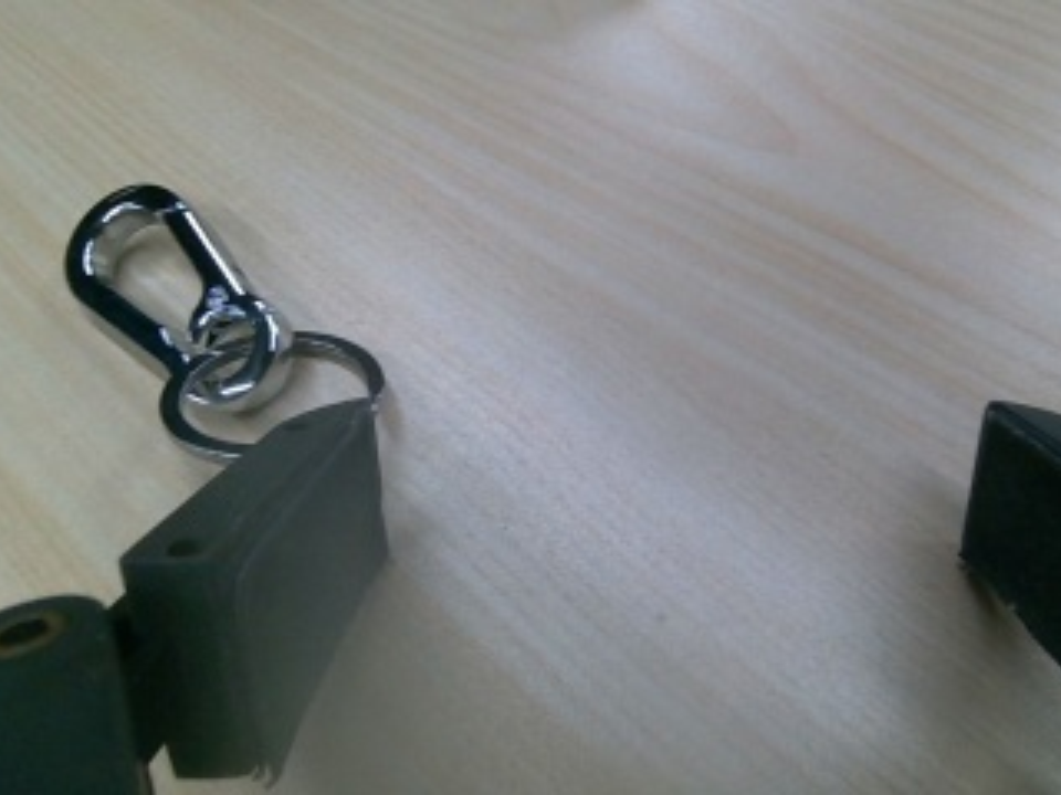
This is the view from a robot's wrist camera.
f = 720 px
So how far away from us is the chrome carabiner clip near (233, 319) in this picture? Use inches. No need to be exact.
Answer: 5
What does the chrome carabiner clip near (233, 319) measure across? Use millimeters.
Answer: 20
